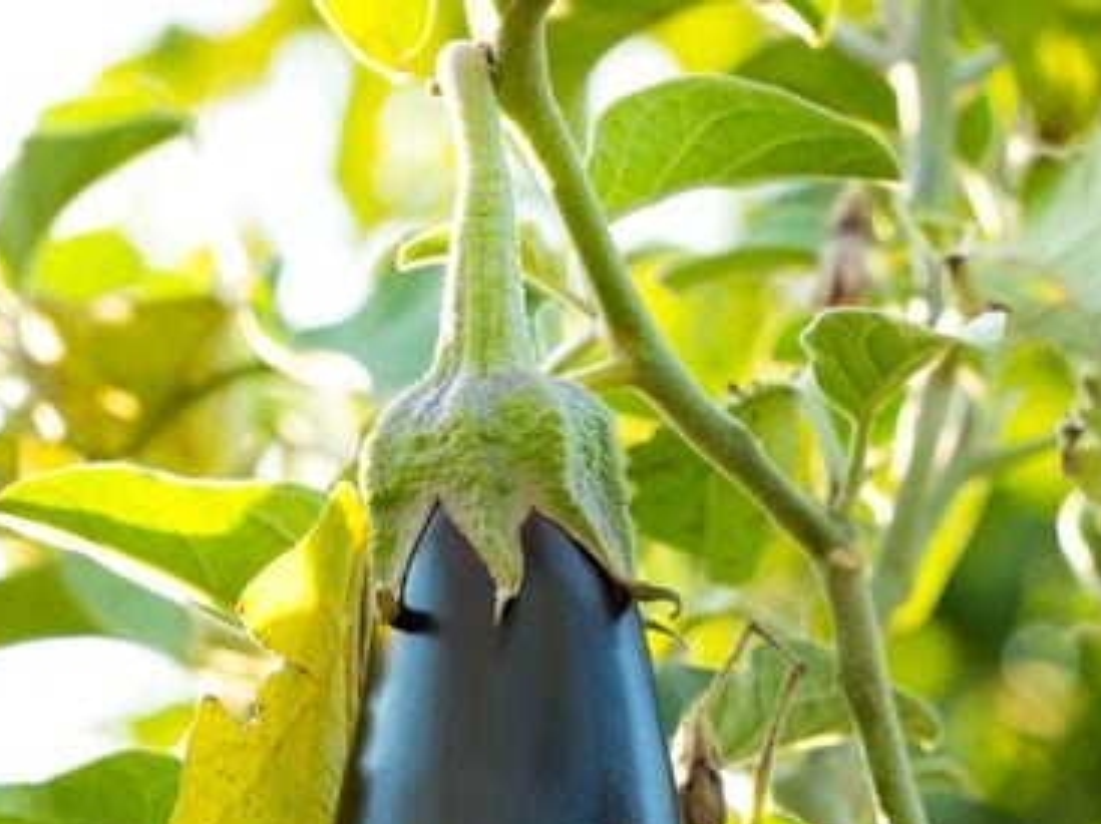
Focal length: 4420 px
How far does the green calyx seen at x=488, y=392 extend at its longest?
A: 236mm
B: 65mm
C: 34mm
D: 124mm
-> D
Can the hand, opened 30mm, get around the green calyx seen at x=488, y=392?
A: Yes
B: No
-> B
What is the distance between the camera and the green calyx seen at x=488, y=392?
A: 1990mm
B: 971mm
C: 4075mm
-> B
